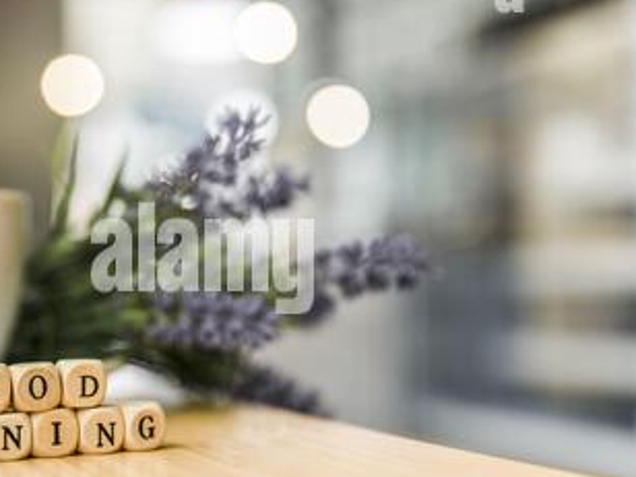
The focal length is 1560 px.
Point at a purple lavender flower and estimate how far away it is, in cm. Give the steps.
Location: (228, 174)
Endpoints: (147, 184), (302, 178)
Size in the image = √((302 - 147)² + (184 - 178)²) = 155 px
Actual size ≈ 6.3 cm
Distance = focal length · actual size / size in the image = 1560 · 6.3 / 155 = 63.4 cm
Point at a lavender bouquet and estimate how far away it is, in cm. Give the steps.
Location: (195, 316)
Endpoints: (25, 296), (422, 255)
Size in the image = √((422 - 25)² + (296 - 255)²) = 399 px
Actual size ≈ 17.5 cm
Distance = focal length · actual size / size in the image = 1560 · 17.5 / 399 = 68.4 cm
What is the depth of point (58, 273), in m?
0.707
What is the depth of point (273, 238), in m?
0.687
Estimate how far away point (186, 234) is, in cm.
67.7
